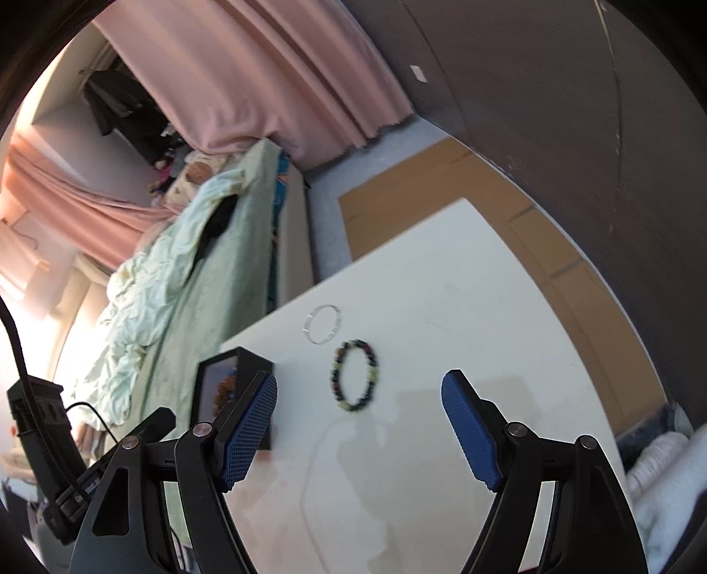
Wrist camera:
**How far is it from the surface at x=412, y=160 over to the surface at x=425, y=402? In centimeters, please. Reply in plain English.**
The distance separating the surface at x=412, y=160 and the surface at x=425, y=402 is roughly 121.1cm.

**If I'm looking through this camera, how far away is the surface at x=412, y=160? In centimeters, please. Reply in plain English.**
The depth at the surface at x=412, y=160 is 113.2cm.

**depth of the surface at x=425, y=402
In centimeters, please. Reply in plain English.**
From the lens, the surface at x=425, y=402 is about 20.7cm away.

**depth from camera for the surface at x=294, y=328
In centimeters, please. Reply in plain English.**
Along the camera's viewing axis, the surface at x=294, y=328 is 33.7cm out.

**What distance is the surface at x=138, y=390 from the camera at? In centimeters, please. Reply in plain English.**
The z-distance from the camera to the surface at x=138, y=390 is 59.6cm.

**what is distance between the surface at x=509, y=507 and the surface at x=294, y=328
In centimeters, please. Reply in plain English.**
The 3D distance between the surface at x=509, y=507 and the surface at x=294, y=328 comes to 31.6cm.

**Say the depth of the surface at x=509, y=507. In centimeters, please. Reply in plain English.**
The estimated depth of the surface at x=509, y=507 from the camera is 4.2cm.

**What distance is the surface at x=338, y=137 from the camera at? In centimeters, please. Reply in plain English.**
The z-distance from the camera to the surface at x=338, y=137 is 135.7cm.

